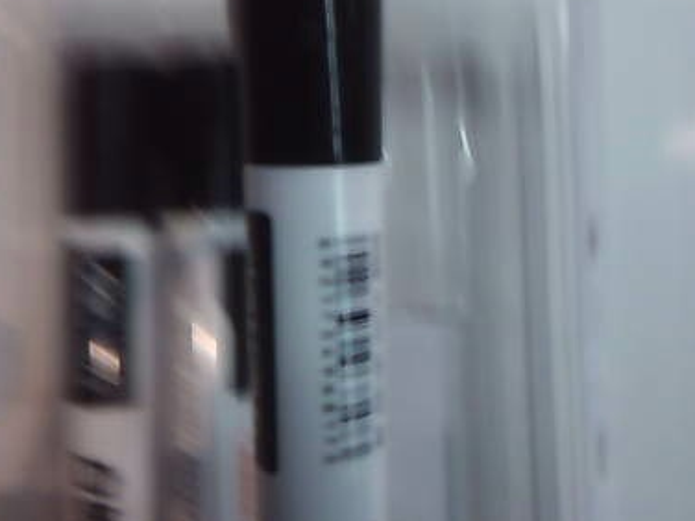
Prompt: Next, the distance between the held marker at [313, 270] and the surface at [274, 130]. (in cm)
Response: 1.3 cm

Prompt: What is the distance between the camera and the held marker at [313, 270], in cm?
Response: 7.7 cm

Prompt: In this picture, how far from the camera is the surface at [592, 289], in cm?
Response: 14.5 cm

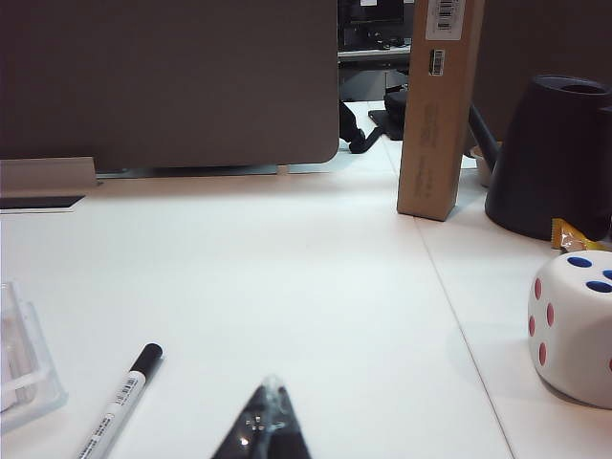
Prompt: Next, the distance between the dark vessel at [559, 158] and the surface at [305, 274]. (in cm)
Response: 31.7 cm

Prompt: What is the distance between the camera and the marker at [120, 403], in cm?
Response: 31.1 cm

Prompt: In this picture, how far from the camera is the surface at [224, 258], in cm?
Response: 51.3 cm

